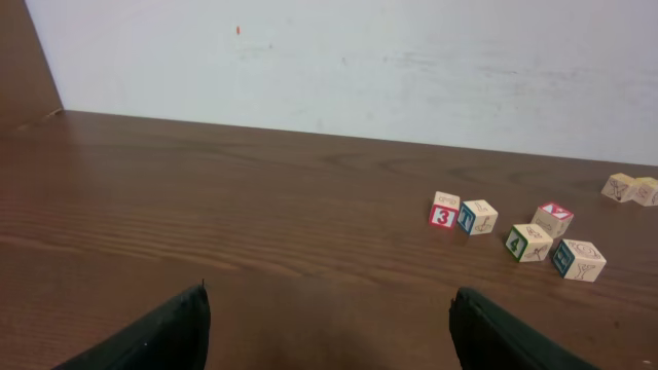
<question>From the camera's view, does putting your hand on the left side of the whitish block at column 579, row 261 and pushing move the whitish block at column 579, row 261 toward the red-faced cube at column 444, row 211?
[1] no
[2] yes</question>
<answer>1</answer>
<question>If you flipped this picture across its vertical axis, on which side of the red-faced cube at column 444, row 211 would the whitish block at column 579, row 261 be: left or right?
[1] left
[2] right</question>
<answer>1</answer>
